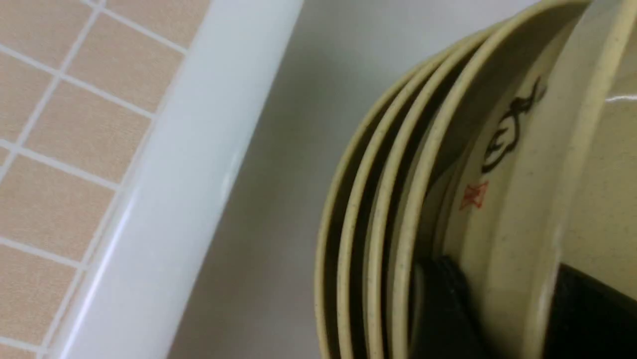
Q1. What depth would a depth sensor at the camera report for the spot at 329,43?
A1. About 0.278 metres.

Q2. How far into the scene is the spot at 47,214, counting from the camera?
A2. About 0.214 metres.

Q3. Along the viewing direction, how far away is the spot at 518,35?
A3. About 0.122 metres.

Q4. is the spot at 452,307 further away than 0.062 metres from cam
A4. Yes.

Q5. Please identify which of the spot at 399,341 and the spot at 96,65 is nearest the camera.
A5. The spot at 399,341.

